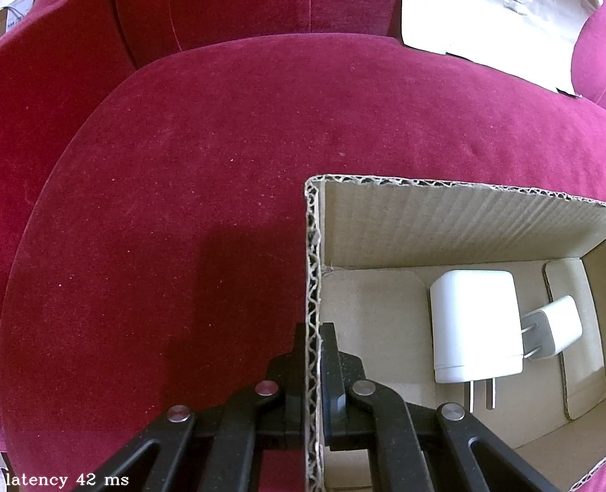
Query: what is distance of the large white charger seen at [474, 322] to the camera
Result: 0.102 m
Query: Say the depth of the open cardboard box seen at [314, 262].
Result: 0.078 m
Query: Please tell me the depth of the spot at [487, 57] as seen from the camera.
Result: 0.242 m
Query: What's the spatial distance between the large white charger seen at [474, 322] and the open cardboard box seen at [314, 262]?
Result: 0.079 m
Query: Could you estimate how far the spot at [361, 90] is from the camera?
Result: 0.212 m
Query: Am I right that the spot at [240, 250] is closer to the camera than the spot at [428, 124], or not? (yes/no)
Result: Yes
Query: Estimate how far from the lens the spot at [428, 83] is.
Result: 0.217 m
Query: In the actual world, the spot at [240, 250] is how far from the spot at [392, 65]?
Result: 0.234 m
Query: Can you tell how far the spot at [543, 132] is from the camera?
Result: 0.191 m
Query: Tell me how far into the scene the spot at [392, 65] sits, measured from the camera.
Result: 0.232 m
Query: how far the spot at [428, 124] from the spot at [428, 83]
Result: 0.067 m
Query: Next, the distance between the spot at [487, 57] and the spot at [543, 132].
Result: 0.134 m
